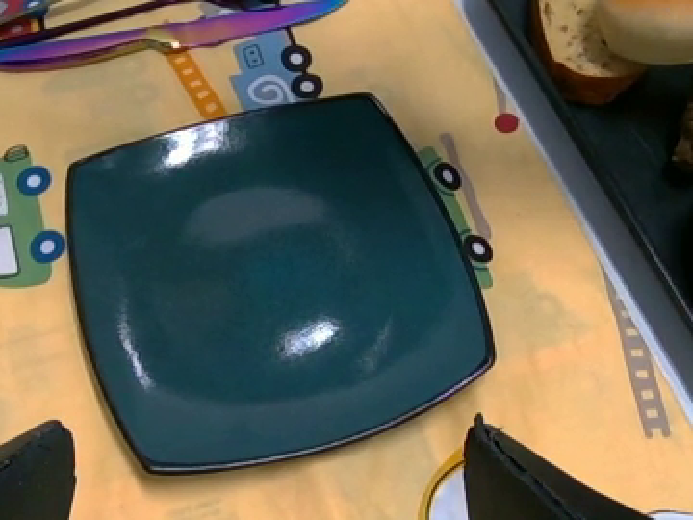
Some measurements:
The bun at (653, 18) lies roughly 13.6 inches from the fingertips.
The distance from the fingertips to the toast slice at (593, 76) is 14.0 inches.
